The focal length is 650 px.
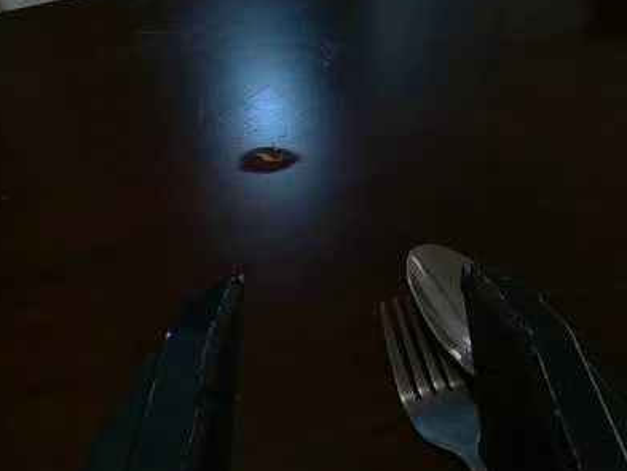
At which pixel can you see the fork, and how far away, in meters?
[431, 391], 0.227 meters

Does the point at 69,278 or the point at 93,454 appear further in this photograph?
the point at 69,278

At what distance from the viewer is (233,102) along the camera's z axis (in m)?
0.39

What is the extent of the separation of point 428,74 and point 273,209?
0.15 m

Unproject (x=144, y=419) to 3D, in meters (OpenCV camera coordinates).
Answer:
(-0.019, 0.021, 0.076)

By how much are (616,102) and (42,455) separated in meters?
0.33

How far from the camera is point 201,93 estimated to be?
0.40 metres

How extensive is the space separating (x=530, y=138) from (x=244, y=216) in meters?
0.15

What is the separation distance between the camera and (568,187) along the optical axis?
311mm

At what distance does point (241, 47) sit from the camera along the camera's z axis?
17.57 inches

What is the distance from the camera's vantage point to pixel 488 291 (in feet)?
0.32

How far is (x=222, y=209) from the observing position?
1.033 ft

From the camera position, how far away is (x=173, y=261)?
11.42 inches

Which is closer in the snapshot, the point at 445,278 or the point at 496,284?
the point at 496,284

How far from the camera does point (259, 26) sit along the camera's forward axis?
0.47 metres

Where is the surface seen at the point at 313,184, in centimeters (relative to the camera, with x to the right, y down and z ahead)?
(0.0, -2.5, 32.6)

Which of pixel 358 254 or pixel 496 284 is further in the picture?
pixel 358 254

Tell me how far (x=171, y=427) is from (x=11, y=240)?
265 mm
